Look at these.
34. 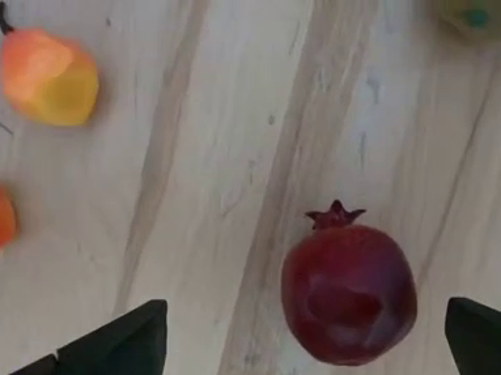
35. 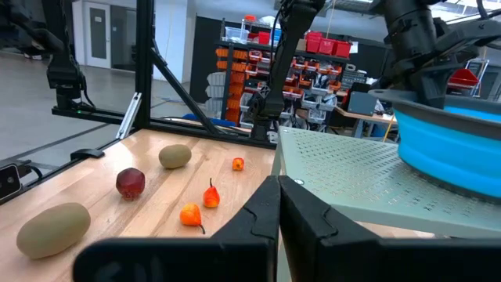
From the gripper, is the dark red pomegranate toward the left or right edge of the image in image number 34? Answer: Right.
